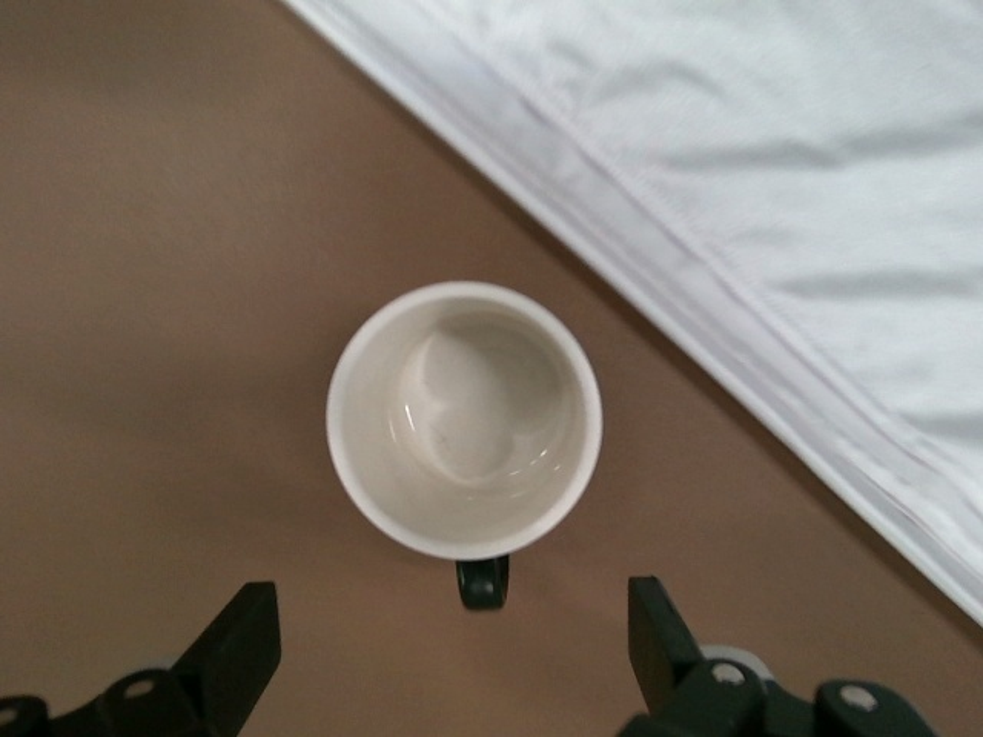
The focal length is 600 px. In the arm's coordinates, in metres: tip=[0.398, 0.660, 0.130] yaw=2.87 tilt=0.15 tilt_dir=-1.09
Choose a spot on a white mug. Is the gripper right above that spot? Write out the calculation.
White mug: pixel (464, 418)
Spot straight below the gripper: (483, 525)
Offset right in the picture ≈ -0.014 m
Offset up in the picture ≈ 0.038 m
Picture right, in the arm's axes = (cos(yaw), sin(yaw)) = (cos(2.87), sin(2.87)) = (-0.963, 0.268)
Picture up, in the arm's axes = (-sin(yaw), cos(yaw)) = (-0.268, -0.963)
Move = offset right · picture right + offset up · picture up = -0.014 · (-0.963, 0.268) + 0.038 · (-0.268, -0.963) = (0.003, -0.040) m
New position = tip + move = (0.398, 0.660) + (0.003, -0.040) = (0.401, 0.620) m
Length of the move = √(0.003² + (-0.040)²) = 0.040 m
Lined up (within 0.02 m)? 0.040 ≥ 0.02, so no
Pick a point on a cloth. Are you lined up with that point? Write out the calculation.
Cloth: pixel (767, 155)
Spot straight below the gripper: (483, 525)
Offset right in the picture ≈ 0.127 m
Offset up in the picture ≈ 0.157 m
Picture right, in the arm's axes = (cos(yaw), sin(yaw)) = (cos(2.87), sin(2.87)) = (-0.963, 0.268)
Picture up, in the arm's axes = (-sin(yaw), cos(yaw)) = (-0.268, -0.963)
Move = offset right · picture right + offset up · picture up = 0.127 · (-0.963, 0.268) + 0.157 · (-0.268, -0.963) = (-0.164, -0.117) m
New position = tip + move = (0.398, 0.660) + (-0.164, -0.117) = (0.234, 0.543) m
Length of the move = √((-0.164)² + (-0.117)²) = 0.201 m
Lined up (within 0.02 m)? 0.201 ≥ 0.02, so no
